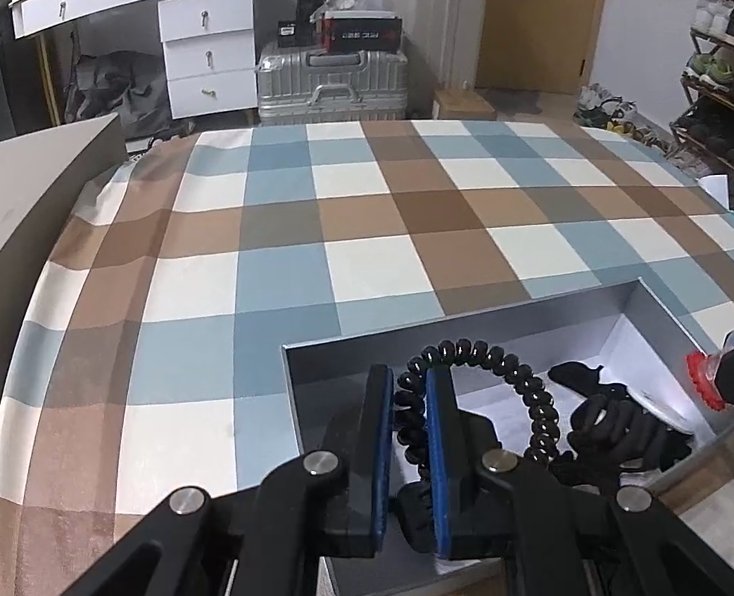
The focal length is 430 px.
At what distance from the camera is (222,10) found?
117.0 cm

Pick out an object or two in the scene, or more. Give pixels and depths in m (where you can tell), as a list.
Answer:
- checked bed (338,214): 0.344 m
- open grey box (467,328): 0.182 m
- black spiral hair tie (478,397)

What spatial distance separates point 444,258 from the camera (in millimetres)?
307

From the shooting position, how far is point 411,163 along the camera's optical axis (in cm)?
41.6

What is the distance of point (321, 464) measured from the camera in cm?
8.1

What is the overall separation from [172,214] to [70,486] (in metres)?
0.238

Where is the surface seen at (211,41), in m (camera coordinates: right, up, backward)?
(-0.565, 0.878, -1.248)

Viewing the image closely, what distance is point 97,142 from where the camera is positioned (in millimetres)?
373

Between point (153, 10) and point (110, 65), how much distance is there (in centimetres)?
31.6

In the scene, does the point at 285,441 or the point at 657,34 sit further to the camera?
the point at 657,34

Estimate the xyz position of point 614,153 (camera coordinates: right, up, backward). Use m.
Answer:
(0.321, 0.187, -0.477)

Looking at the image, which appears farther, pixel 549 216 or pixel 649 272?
pixel 549 216

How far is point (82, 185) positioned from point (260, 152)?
0.629 ft

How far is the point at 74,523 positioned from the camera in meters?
0.155

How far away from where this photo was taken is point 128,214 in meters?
0.343

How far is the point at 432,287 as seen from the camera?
284mm

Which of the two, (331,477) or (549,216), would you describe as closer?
(331,477)

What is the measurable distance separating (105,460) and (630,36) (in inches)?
96.38
